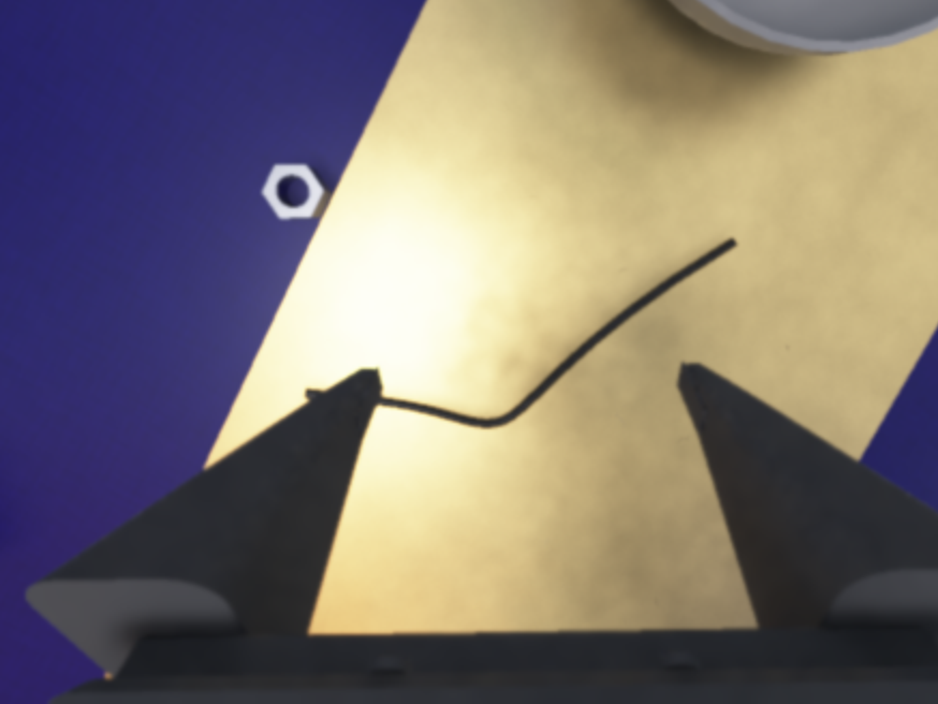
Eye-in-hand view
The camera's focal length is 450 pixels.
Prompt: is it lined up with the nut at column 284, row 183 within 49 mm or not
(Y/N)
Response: N

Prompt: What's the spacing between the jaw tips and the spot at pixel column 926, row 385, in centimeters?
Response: 21.2 cm

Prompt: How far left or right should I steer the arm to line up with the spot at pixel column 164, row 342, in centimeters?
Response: left: 14.8 cm

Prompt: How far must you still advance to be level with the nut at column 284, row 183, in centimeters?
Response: 8.6 cm

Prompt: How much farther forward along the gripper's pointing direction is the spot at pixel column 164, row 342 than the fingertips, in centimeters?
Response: 6.2 cm

